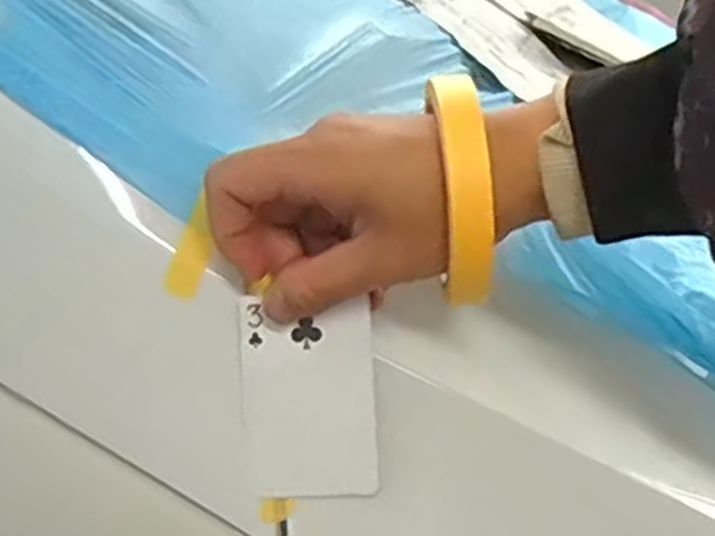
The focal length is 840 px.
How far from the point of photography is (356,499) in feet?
1.18

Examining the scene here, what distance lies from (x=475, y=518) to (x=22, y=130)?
276 mm

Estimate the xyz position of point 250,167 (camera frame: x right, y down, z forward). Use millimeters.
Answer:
(-42, -39, 327)

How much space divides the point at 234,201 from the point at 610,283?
0.669ft

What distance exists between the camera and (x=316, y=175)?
0.32 meters

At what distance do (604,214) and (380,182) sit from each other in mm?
86

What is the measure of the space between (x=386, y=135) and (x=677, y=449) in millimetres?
212

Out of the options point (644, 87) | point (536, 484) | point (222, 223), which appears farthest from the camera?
point (536, 484)

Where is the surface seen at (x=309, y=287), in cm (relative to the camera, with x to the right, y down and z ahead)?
(-2.0, 0.8, 34.4)

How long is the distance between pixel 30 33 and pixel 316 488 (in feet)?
0.80

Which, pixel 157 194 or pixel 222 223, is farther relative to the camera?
pixel 157 194

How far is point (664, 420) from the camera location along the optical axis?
0.42m

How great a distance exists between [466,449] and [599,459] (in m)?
0.06

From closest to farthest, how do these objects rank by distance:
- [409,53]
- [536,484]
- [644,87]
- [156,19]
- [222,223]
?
[644,87]
[222,223]
[536,484]
[156,19]
[409,53]

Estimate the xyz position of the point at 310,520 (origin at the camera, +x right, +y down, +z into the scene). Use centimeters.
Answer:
(-2.0, 10.8, 35.8)

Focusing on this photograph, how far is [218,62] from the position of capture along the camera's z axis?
44.1 cm

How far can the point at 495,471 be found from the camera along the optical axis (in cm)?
37.1

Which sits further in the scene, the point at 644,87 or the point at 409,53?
the point at 409,53

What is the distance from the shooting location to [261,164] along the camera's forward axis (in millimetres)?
326

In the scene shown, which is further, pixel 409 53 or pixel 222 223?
pixel 409 53

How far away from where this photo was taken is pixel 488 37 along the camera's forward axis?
0.71 m

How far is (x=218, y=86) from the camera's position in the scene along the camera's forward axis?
42.6cm

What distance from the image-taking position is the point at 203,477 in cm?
36.8
